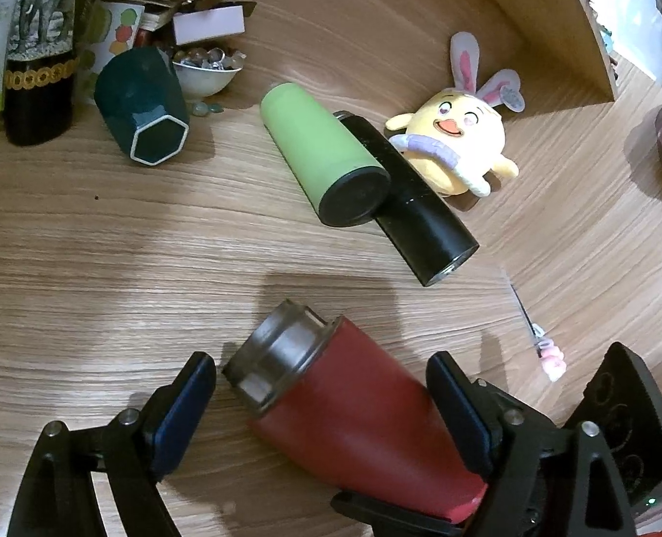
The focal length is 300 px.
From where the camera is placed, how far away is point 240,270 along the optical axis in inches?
6.92

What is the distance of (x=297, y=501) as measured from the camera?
106 mm

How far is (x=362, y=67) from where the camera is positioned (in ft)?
1.22

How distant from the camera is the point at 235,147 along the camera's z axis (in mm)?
257

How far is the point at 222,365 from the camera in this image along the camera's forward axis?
5.26 inches

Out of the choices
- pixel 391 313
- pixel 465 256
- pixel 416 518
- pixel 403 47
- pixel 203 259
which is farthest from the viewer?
pixel 403 47

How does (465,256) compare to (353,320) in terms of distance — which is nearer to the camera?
(353,320)

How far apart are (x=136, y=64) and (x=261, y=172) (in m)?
0.15

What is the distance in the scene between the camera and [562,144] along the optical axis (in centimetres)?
33.3

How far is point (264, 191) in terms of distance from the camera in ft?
0.78

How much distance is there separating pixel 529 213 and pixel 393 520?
0.46 metres

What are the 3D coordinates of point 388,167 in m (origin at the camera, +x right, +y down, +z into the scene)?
(0.054, -0.094, 0.263)

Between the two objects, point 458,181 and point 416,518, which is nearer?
point 416,518

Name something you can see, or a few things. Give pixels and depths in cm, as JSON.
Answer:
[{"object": "black tumbler", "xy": [419, 204], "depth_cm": 24.9}, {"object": "green tumbler", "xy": [327, 156], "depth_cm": 21.9}, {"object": "yellow plush toy", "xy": [458, 141], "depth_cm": 37.2}, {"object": "red cup", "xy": [351, 423], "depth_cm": 9.2}, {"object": "wooden table", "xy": [79, 263], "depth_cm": 11.8}, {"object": "dark teal hexagonal cup", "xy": [147, 107], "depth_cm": 14.7}]

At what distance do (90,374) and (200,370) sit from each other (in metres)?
0.06

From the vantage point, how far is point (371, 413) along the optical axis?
9.4 cm

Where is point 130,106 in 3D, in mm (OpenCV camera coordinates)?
(-132, -110, 143)

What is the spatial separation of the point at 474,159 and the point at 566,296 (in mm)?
244
